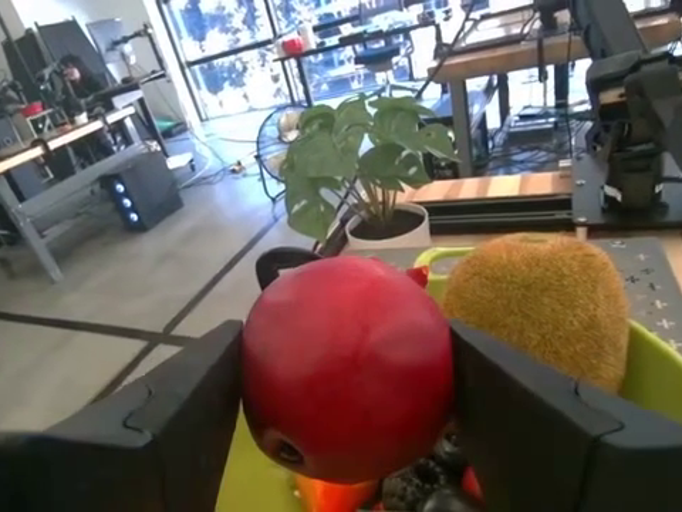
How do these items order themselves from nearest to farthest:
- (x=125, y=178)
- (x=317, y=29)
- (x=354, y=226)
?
1. (x=354, y=226)
2. (x=125, y=178)
3. (x=317, y=29)

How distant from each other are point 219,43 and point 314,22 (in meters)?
1.119

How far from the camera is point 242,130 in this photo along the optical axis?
4.588 meters

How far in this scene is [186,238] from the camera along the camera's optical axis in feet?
10.385

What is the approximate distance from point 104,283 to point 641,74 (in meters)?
3.067

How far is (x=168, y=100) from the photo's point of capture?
179.47 inches

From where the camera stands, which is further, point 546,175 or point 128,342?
point 128,342

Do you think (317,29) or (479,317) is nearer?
(479,317)

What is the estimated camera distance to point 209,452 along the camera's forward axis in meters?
0.076

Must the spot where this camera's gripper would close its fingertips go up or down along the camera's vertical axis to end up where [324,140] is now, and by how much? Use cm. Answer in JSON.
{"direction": "up", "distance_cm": 13.7}

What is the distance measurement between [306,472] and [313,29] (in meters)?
4.459

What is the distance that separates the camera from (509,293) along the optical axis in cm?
13.8

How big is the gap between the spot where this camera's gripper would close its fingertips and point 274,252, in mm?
527

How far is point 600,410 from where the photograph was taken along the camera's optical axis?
67mm

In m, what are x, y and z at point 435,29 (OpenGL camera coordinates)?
(0.682, 1.652, -3.412)

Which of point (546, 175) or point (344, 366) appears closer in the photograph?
point (344, 366)

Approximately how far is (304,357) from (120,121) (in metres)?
4.007

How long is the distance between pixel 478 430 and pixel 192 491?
0.053 m

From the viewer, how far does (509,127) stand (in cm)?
272.4

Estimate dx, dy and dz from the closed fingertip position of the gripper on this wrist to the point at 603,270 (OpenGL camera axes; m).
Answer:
(0.074, 0.016, -0.029)

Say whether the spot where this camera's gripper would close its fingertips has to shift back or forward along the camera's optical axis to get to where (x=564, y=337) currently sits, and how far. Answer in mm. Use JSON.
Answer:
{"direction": "forward", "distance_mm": 22}

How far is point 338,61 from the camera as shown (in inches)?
157.23

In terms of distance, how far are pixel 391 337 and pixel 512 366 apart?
22 millimetres

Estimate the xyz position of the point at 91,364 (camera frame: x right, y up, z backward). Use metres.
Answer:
(-1.195, -0.521, -2.107)

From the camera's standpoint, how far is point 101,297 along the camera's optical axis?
269.0cm

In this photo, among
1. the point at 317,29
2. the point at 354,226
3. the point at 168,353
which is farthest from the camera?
the point at 317,29

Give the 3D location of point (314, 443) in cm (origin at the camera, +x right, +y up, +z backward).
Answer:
(-0.5, -3.5, -8.6)
